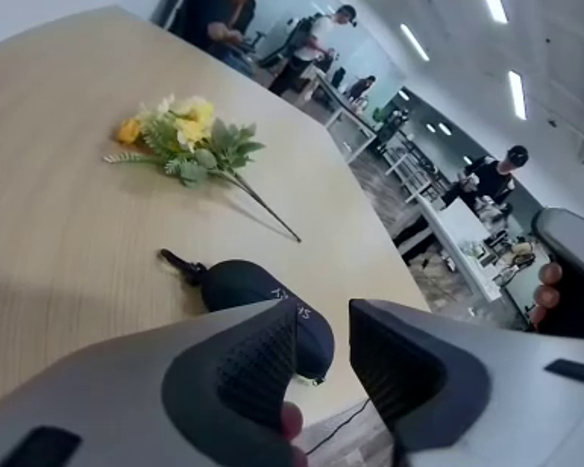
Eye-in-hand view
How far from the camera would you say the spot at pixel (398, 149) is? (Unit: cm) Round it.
About 464 centimetres.
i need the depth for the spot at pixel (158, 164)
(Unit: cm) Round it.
About 30 centimetres.
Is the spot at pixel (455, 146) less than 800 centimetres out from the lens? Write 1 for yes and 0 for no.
1
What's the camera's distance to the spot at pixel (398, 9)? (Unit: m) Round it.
About 3.29 metres.
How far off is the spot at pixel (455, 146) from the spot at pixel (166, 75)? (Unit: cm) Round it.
About 540 centimetres.
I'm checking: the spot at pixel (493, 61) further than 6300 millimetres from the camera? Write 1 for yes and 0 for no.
0
